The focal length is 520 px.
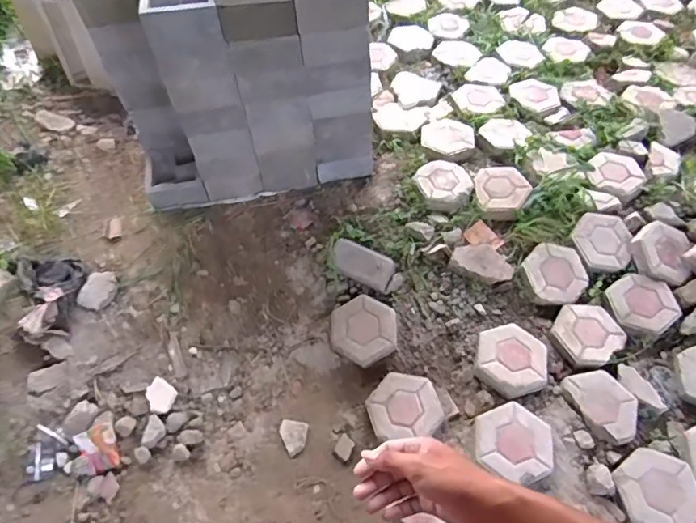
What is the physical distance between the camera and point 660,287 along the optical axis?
1628 millimetres

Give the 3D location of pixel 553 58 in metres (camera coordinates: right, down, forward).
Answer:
(0.891, -0.878, 2.228)

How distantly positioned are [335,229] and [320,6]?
0.68 meters

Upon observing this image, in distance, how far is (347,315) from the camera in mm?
1622

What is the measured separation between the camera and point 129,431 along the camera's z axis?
1.52 m

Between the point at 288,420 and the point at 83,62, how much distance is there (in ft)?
5.67

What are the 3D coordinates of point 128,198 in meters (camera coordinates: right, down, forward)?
(-0.826, -0.236, 1.959)

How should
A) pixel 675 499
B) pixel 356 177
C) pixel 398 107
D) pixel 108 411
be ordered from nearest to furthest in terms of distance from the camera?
pixel 675 499
pixel 108 411
pixel 356 177
pixel 398 107

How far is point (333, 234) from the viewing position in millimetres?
1738

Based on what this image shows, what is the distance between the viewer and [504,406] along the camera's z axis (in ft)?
4.71

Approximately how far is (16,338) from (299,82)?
1151 millimetres

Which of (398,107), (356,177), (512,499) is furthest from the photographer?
(398,107)

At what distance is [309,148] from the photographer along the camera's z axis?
1773 millimetres

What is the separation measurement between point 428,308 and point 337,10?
0.91 m

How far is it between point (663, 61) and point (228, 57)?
73.39 inches

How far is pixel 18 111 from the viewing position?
2191 mm

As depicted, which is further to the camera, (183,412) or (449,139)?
(449,139)

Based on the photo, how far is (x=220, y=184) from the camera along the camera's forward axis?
72.25 inches

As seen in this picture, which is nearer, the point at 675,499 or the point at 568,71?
the point at 675,499

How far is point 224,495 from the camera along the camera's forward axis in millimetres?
1427

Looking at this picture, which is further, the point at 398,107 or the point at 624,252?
the point at 398,107

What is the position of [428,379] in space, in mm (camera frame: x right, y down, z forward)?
(237, 344, 1511)

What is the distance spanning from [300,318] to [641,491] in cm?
105.4
